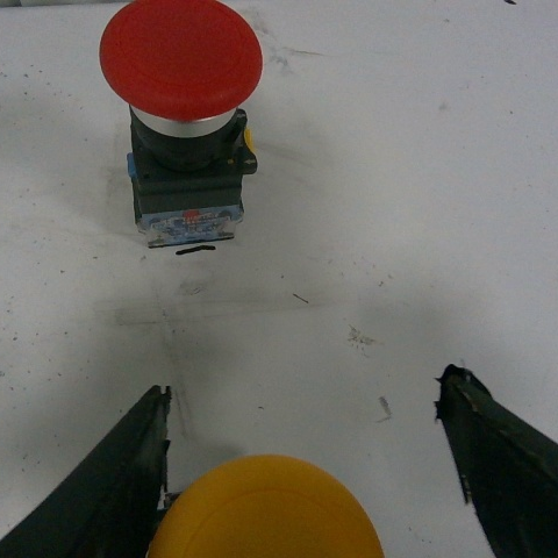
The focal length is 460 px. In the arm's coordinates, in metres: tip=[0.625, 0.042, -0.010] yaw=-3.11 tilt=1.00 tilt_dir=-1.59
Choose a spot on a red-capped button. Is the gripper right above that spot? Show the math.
Red-capped button: at (181, 59)
Where the gripper would land: (255, 430)
Offset right in the image: about -0.027 m
Offset up in the image: about 0.071 m
Image right, in the arm's axes = (cos(yaw), sin(yaw)) = (cos(-3.11), sin(-3.11)) = (-1.000, -0.032)
Image up, in the arm's axes = (-sin(yaw), cos(yaw)) = (0.032, -1.000)
Move = offset right * image right + offset up * image up = -0.027 * (-1.000, -0.032) + 0.071 * (0.032, -1.000) = (0.029, -0.070) m
Goal = tip + move = (0.625, 0.042) + (0.029, -0.070) = (0.654, -0.028) m
Length of the move = sqrt(0.029^2 + (-0.070)^2) = 0.076 m
Lined up (within 0.02 m)? 0.076 >= 0.02, so no
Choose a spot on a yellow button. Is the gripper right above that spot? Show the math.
Yellow button: at (266, 512)
Where the gripper would land: (255, 430)
Offset right in the image: about -0.007 m, after correcting for the viewing angle (in raw pixels, the point is right of the landing spot)
Offset up in the image: about -0.025 m
Image right, in the arm's axes = (cos(yaw), sin(yaw)) = (cos(-3.11), sin(-3.11)) = (-1.000, -0.032)
Image up, in the arm's axes = (-sin(yaw), cos(yaw)) = (0.032, -1.000)
Move = offset right * image right + offset up * image up = -0.007 * (-1.000, -0.032) + (-0.025) * (0.032, -1.000) = (0.006, 0.025) m
Goal = tip + move = (0.625, 0.042) + (0.006, 0.025) = (0.631, 0.067) m
Length of the move = sqrt(0.006^2 + 0.025^2) = 0.026 m
Lined up (within 0.02 m)? 0.026 >= 0.02, so no
